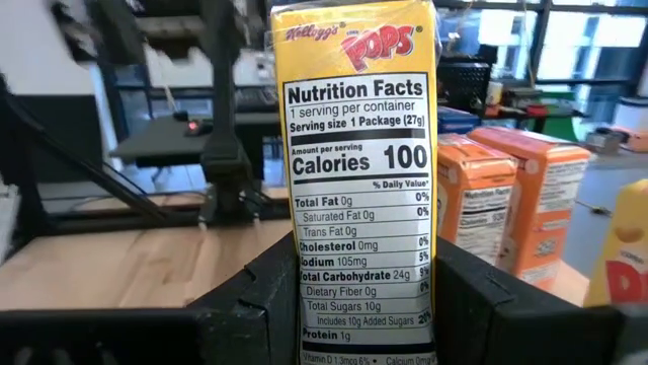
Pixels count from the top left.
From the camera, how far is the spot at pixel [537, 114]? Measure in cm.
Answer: 256.6
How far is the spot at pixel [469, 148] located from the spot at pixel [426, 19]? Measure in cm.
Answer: 15.2
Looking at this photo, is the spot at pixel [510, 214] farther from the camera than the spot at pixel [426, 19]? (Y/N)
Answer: Y
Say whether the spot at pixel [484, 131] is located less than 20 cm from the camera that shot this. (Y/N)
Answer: N
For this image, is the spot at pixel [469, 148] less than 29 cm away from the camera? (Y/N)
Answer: Y
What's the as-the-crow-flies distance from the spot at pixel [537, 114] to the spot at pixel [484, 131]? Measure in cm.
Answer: 279.9
